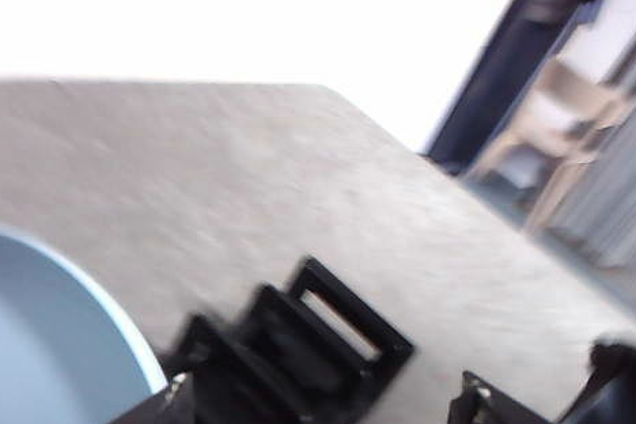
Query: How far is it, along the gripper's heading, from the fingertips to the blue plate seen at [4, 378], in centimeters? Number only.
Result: 11.1
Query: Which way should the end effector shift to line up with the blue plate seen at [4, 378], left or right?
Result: left
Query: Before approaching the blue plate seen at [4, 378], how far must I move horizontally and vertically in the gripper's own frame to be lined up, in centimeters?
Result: 13.4 left / 6.1 down
